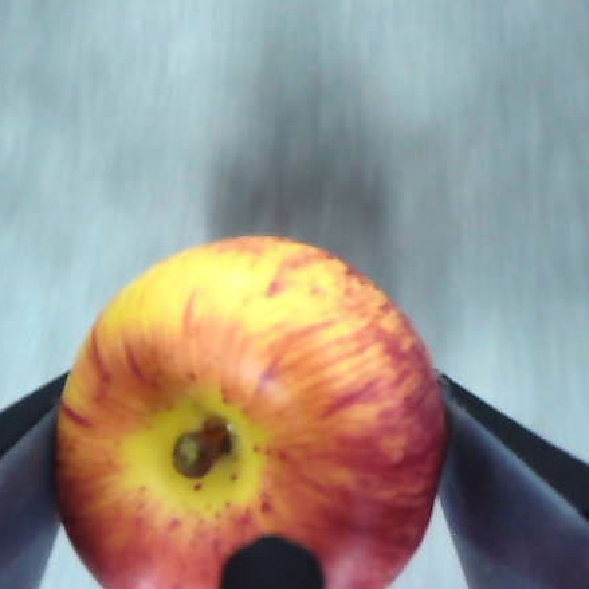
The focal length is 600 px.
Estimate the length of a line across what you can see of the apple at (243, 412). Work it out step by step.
True size ~ 6.4 cm
Edges: (59, 412), (444, 412)
Size in pixels = 444 - 59 = 385 px
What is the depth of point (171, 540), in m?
0.09
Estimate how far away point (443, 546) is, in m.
0.17
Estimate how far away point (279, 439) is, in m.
0.09
